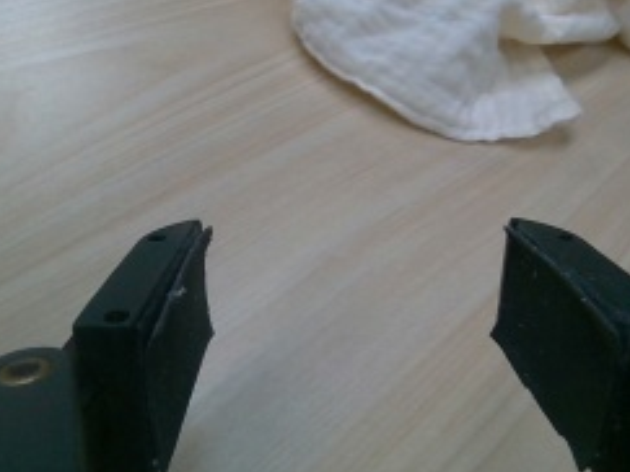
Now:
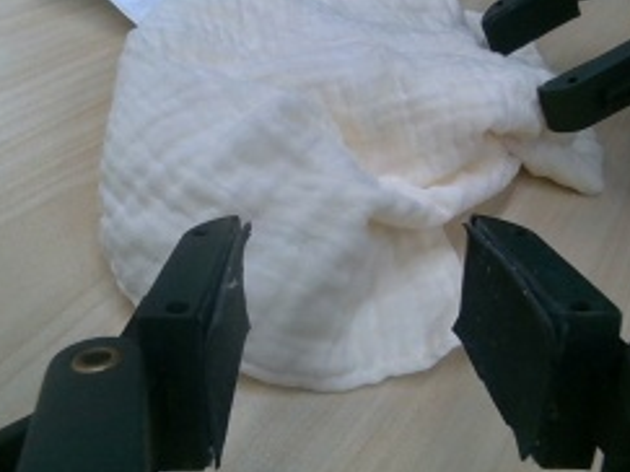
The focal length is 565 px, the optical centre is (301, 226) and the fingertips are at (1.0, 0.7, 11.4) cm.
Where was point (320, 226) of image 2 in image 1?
[465, 10]
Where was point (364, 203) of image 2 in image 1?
out of view
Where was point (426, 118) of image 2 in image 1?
out of view
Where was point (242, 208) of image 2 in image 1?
out of view
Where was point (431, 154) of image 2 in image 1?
out of view
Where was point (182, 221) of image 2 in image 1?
out of view
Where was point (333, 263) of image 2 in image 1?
[473, 35]
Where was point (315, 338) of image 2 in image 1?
[449, 91]
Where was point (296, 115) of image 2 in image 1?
out of view
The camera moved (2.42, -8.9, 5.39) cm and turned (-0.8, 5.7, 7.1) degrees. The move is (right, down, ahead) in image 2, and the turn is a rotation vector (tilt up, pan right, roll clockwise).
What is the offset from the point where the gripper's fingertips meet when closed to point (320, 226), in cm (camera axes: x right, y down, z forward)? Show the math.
In image 1: (465, 10)
Lens distortion: small
With the camera's turn undone = (465, 10) rotated by (0.8, -5.7, -7.1) degrees = (379, -9)
Parallax in y = -9 - 226 = -235 px
Pixels from centre = -9 - 226 = -235 px
Depth = (focal length * move down - pixels from centre * move ahead) / parallax = (565 * (-8.9) - (-235) * 5.39) / (-235) = (-5028.5 - (-1266.65)) / (-235) = -3761.85 / (-235) = 16.0 cm
Right of the camera = (x - centre x) * depth / focal length = (320 - 301) * 16.0 / 565 = 0.5 cm
Down from the camera = (y - centre y) * depth / focal length = (226 - 226) * 16.0 / 565 = 0.0 cm
From the fingertips = (right, down, depth) - fingertips = (0.5, 0.0, 16.0) - (1.0, 0.7, 11.4) = (-0.5, -0.7, 4.6) cm
Would closing now pinch that exact spot? no
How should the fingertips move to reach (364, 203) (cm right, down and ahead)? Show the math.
In image 1: out of view, so can't triangulate
Depth ≈ 16.5 cm
Right of the camera = (x - centre x) * depth / focal length = (364 - 301) * 16.5 / 565 = 1.8 cm
Down from the camera = (y - centre y) * depth / focal length = (203 - 226) * 16.5 / 565 = -0.7 cm
From the fingertips = (right, down, depth) - fingertips = (1.8, -0.7, 16.5) - (1.0, 0.7, 11.4) = (0.8, -1.4, 5.1) cm
Would closing now pinch that exact spot? no
